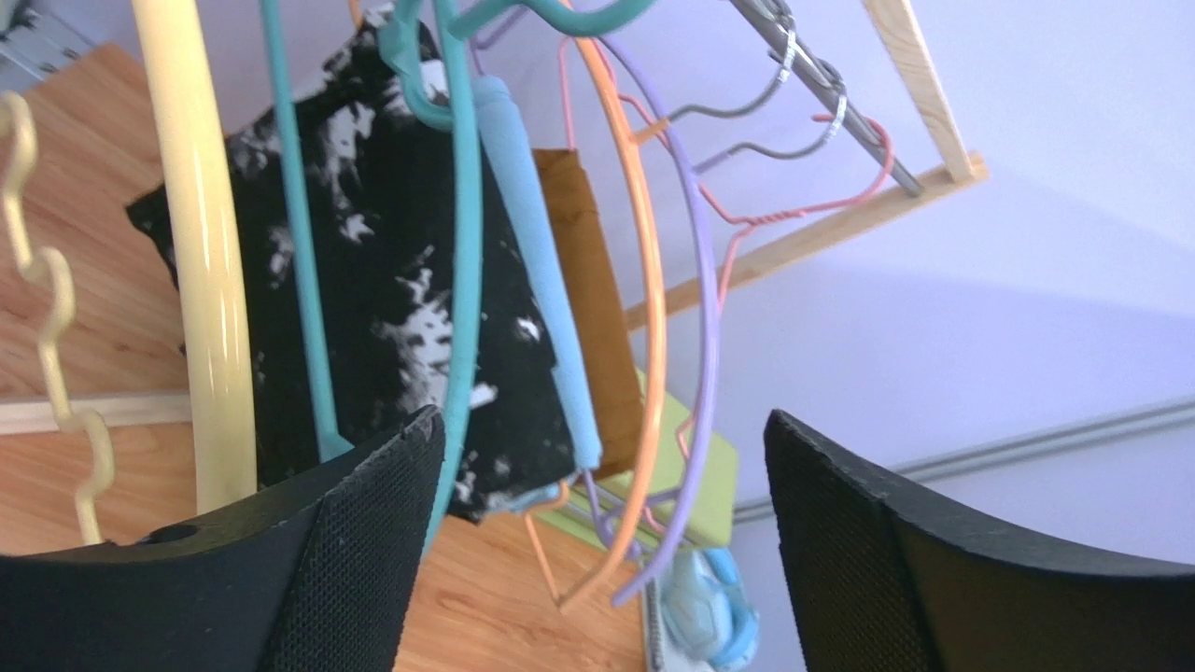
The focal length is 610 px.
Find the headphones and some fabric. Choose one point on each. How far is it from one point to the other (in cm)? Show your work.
Headphones: at (711, 619), depth ≈ 86.1 cm
Fabric: at (579, 236), depth ≈ 46.7 cm
Offset across the image ≈ 50.6 cm
Depth offset = 86.1 - 46.7 = 39.4 cm
Distance = √(offset across the image² + depth offset²) = √(50.6² + 39.4²) = 64.1 cm
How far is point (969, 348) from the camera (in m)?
0.776
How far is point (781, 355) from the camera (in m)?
0.826
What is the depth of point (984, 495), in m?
0.908
